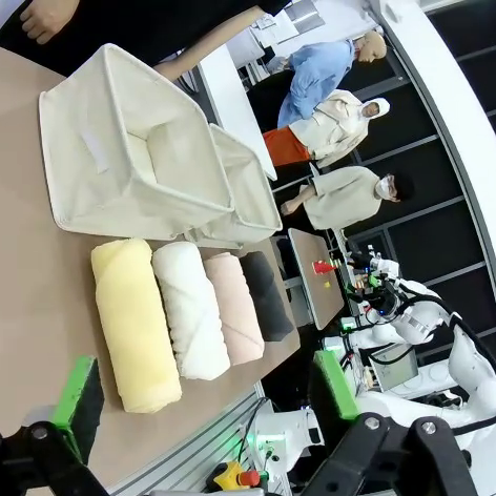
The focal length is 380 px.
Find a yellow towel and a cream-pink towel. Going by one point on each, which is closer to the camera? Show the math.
Yellow towel: at (128, 294), depth ≈ 44.2 cm
Cream-pink towel: at (245, 342), depth ≈ 68.8 cm
Comparison: 44.2 < 68.8
Closer to the camera: yellow towel
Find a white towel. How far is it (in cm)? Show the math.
Position in the image: (191, 307)
Edges: (174, 242), (208, 379)
Size in the image = √((208 - 174)² + (379 - 242)²) = 141 px
Actual size ≈ 21.0 cm
Distance = focal length · actual size / size in the image = 380 · 21.0 / 141 = 56.6 cm
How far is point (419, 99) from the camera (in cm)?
362.7
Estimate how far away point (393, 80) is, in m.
3.73
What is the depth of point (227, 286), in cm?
71.4
